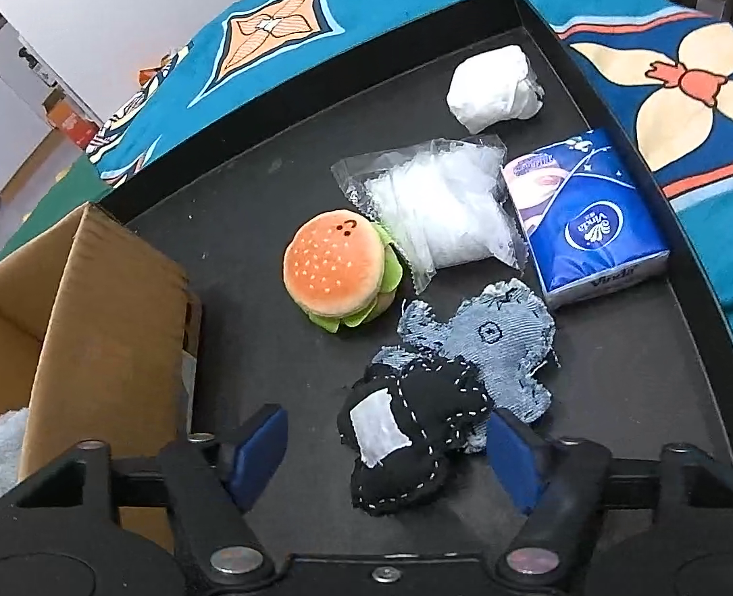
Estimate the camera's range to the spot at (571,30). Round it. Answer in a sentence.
The distance from the camera to the spot at (571,30) is 10 inches.
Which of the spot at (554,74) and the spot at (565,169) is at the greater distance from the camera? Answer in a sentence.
Checking the spot at (554,74) against the spot at (565,169), the farther from the camera turns out to be the spot at (554,74).
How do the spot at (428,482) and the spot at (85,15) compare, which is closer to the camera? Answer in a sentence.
Of the spot at (428,482) and the spot at (85,15), the camera is closer to the spot at (428,482).
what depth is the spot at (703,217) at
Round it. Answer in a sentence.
The camera's distance to the spot at (703,217) comes out to 7 inches.
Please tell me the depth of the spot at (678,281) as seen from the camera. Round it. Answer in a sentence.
By my estimate, the spot at (678,281) is 6 inches from the camera.
